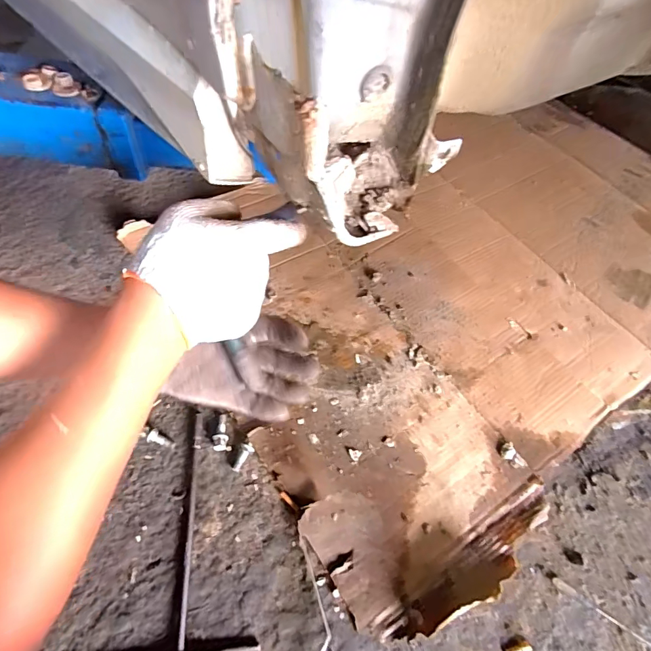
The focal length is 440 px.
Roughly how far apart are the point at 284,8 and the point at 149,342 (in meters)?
0.232

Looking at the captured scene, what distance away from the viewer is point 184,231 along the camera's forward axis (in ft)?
1.061

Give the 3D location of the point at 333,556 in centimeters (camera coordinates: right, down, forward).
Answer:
(1.0, 29.5, 56.7)

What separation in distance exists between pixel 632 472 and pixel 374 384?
39.6 centimetres

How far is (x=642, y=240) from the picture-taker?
2.882 feet

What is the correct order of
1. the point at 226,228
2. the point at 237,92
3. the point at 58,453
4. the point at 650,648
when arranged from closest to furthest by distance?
1. the point at 237,92
2. the point at 58,453
3. the point at 226,228
4. the point at 650,648

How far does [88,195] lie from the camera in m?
0.894

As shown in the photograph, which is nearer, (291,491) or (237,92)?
(237,92)

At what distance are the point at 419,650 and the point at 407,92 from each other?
1.943ft

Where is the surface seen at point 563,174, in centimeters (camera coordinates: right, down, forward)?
(52.3, -33.1, 97.7)

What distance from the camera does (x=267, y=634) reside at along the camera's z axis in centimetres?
52.3

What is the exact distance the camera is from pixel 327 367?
69.5 cm

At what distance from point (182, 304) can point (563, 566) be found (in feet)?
1.932

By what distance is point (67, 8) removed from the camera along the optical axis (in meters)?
0.367

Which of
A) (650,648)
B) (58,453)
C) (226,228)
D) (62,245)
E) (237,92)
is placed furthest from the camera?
(62,245)

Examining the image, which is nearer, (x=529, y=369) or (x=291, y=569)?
(x=291, y=569)

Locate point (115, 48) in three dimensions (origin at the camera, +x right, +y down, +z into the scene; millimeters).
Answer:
(-161, -213, 341)

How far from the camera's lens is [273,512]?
59.3 centimetres

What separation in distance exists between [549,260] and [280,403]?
0.650 meters

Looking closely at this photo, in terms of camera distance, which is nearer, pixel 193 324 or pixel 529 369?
pixel 193 324

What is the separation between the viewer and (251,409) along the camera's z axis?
431mm

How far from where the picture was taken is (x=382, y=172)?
38.2 centimetres

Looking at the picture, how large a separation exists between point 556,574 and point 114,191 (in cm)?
99.6
